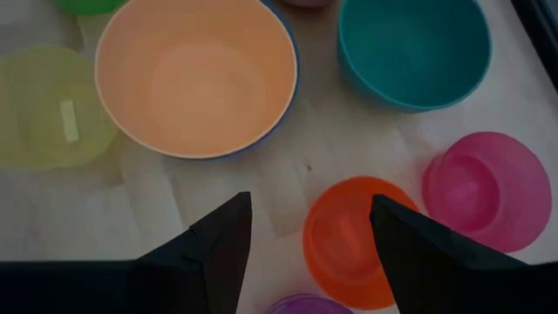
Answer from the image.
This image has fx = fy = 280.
**Question:** left or right of the jaws: the magenta bowl at 488,201
**Answer:** right

**Question:** How much must you move, and which ways, to put your fingers on the red-orange bowl at 354,244? Give it in inches. A rough figure will do.
**Answer:** 3 to the right, then 5 down, then 6 forward

**Question:** What's the camera depth reading for the magenta bowl at 488,201? Give it in inches. A rough figure will do.
**Answer:** 13

